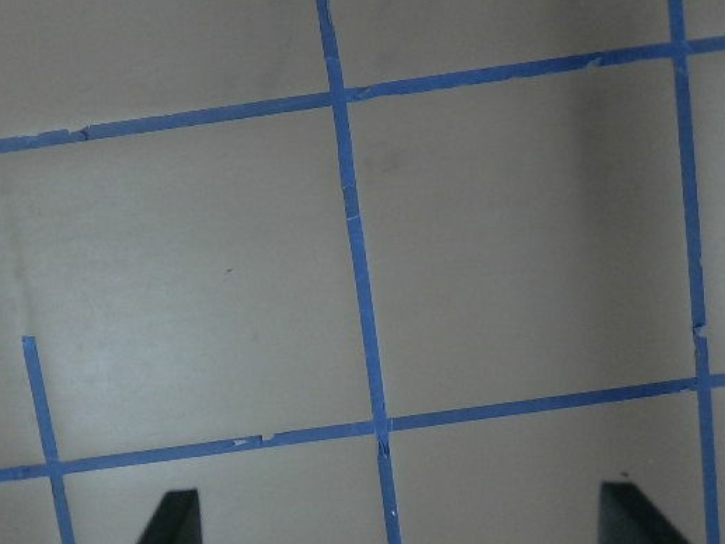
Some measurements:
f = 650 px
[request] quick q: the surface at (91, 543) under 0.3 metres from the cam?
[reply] No
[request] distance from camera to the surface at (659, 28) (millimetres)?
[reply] Around 451 millimetres
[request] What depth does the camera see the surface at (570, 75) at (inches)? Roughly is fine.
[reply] Around 18 inches
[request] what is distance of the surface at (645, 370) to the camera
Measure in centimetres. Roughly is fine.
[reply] Around 49 centimetres
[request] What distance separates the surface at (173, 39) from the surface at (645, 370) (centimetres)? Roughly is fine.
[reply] Around 41 centimetres
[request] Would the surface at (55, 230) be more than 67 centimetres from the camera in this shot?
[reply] No
